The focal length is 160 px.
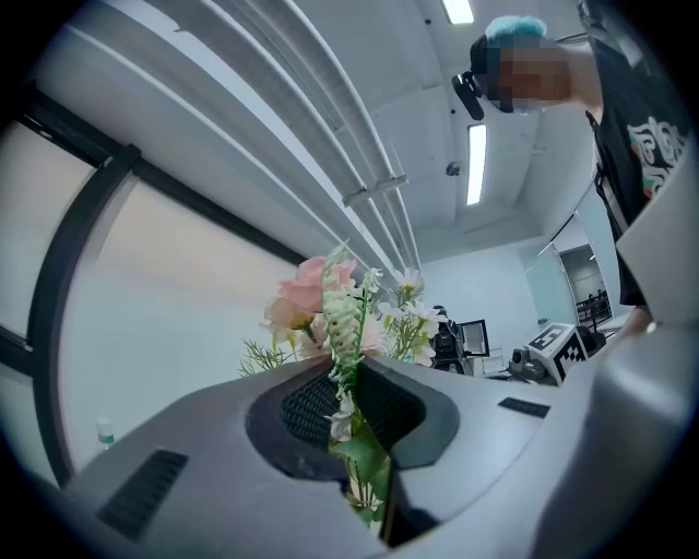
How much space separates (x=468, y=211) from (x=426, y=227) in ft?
3.087

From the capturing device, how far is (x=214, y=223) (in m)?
0.742

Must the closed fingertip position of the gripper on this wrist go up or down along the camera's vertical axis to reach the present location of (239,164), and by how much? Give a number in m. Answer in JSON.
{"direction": "up", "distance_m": 0.559}

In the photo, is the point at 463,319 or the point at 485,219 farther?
the point at 485,219

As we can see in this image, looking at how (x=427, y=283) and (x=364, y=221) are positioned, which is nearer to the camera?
(x=364, y=221)

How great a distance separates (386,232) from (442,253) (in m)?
2.344

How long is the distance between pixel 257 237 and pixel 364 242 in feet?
3.114

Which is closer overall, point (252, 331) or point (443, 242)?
point (252, 331)

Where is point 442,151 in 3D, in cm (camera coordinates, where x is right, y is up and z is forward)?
(129.7, 174.2, 176.9)

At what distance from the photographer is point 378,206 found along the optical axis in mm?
2488

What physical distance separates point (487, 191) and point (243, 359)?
3.958m

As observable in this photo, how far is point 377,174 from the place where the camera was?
0.842 meters

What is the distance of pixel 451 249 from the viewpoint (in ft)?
9.893

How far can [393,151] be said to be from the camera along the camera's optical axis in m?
1.824

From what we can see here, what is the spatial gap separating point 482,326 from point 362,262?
1710mm

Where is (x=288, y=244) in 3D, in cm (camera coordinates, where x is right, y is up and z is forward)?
(-42.7, 23.4, 112.0)

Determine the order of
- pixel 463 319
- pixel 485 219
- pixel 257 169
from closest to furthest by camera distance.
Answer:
pixel 257 169
pixel 463 319
pixel 485 219

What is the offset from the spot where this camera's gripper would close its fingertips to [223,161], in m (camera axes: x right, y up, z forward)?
(-0.532, 0.538, 0.393)

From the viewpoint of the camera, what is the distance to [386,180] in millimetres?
876

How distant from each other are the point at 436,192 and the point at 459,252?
127.8cm

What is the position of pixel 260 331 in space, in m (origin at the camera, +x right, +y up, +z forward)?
(-0.531, -0.328, 0.894)

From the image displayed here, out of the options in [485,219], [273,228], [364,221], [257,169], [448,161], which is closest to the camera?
[257,169]

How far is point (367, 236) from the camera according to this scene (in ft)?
5.017

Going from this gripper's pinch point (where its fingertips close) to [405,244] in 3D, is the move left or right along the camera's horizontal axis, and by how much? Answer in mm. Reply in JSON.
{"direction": "right", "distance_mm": 557}

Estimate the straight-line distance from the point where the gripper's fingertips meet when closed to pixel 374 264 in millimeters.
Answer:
1922

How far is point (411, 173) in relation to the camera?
85.57 inches

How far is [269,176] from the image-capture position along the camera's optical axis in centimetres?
73.2
